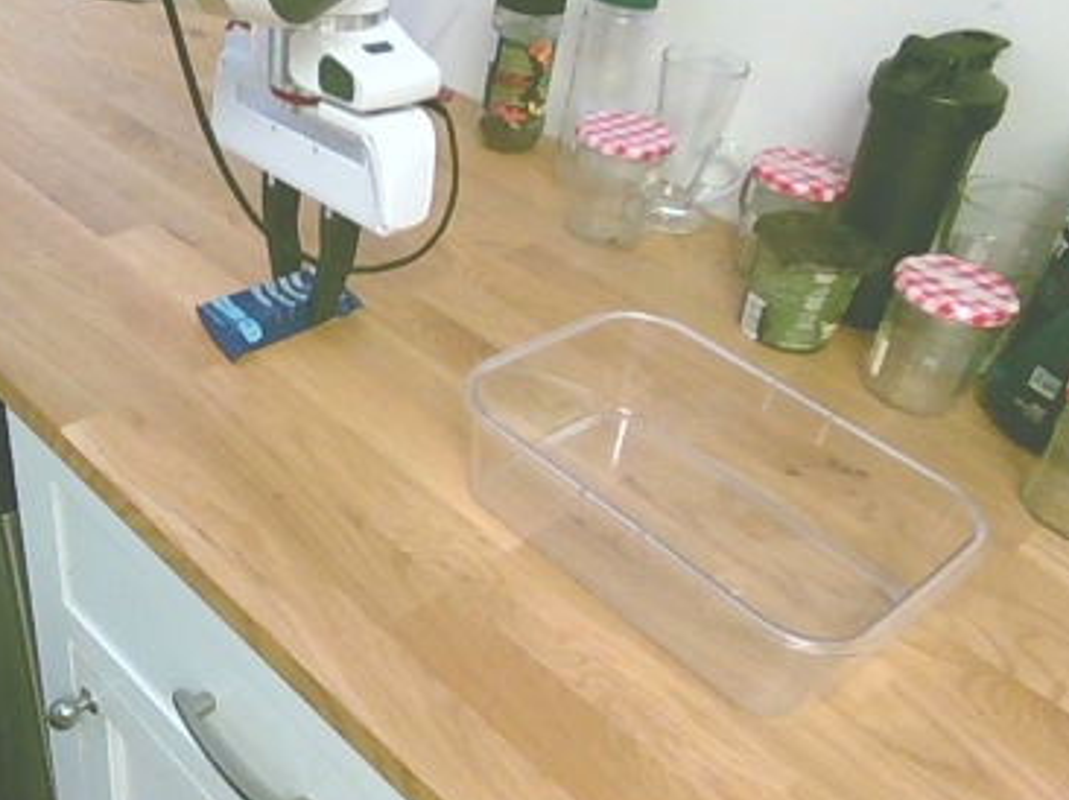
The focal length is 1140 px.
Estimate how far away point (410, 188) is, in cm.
70.8
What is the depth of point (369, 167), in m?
0.707
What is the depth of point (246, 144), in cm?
80.1
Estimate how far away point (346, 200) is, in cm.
73.5
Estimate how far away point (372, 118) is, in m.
0.685
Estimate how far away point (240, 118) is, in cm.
79.7
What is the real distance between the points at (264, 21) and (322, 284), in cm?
21.7
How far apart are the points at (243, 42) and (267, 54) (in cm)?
9.3
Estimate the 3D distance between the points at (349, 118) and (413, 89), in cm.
4.3
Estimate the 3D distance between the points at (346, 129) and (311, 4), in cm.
11.5
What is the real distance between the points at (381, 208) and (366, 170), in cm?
2.6
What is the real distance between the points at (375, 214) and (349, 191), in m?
0.028
